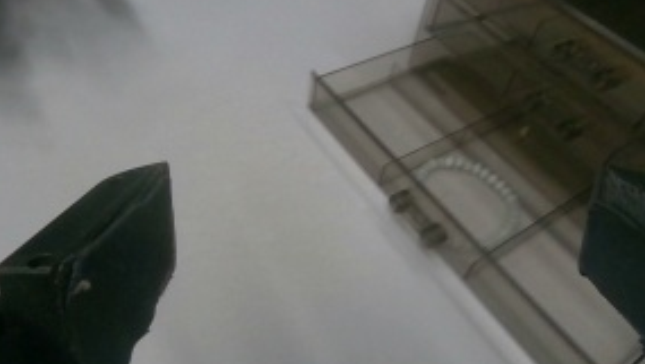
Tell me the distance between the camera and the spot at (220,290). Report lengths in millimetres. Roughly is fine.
235
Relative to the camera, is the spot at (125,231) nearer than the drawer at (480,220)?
yes
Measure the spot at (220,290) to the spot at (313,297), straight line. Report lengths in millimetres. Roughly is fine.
44
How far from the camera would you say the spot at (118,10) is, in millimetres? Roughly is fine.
375
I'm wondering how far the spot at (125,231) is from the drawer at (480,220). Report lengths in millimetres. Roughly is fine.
237
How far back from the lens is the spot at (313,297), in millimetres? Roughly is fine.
238
